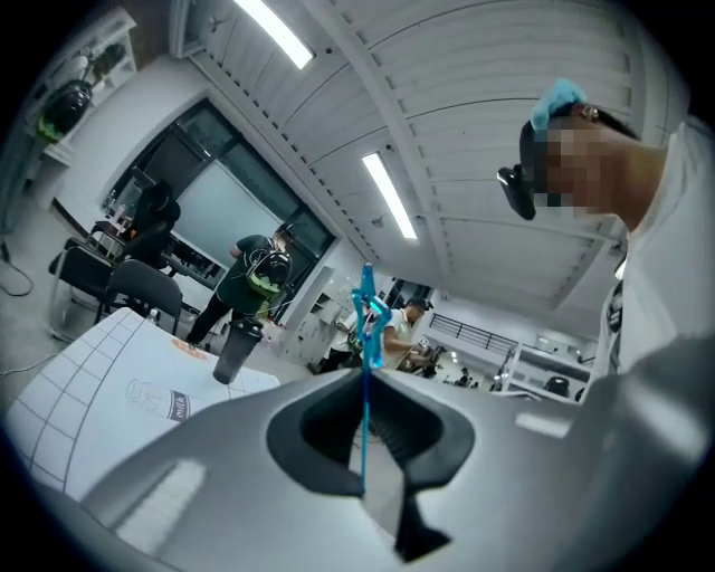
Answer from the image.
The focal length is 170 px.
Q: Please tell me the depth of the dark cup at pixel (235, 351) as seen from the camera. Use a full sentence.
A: The dark cup at pixel (235, 351) sits 1.3 feet from the camera.
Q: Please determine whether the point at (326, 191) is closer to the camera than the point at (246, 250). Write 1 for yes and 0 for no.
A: 0
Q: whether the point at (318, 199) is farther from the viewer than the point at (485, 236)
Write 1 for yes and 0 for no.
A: 1
